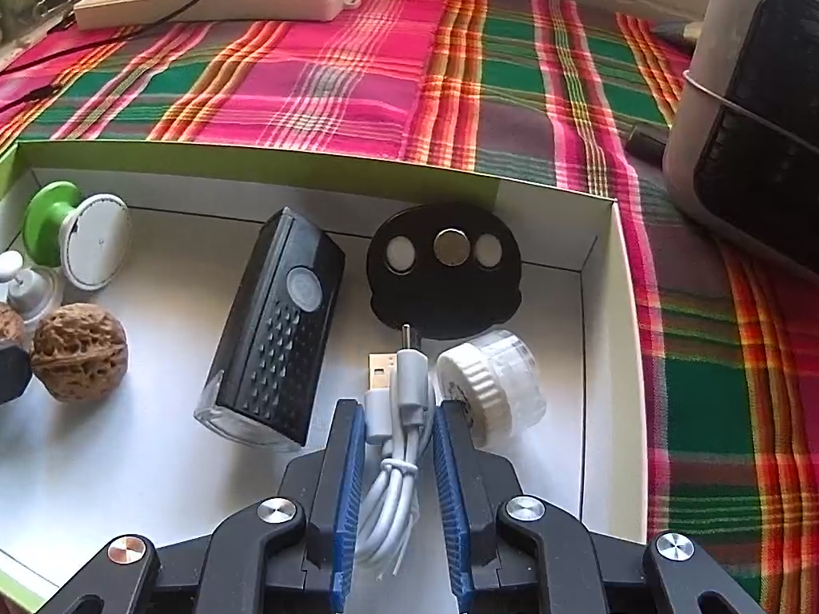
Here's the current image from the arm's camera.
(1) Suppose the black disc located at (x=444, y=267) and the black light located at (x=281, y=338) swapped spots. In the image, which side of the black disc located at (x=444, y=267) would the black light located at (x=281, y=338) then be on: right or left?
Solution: right
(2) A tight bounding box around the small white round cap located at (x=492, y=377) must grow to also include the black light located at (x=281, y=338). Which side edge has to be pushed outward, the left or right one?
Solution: left
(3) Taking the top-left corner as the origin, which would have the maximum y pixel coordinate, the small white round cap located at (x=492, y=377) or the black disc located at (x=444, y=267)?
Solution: the small white round cap
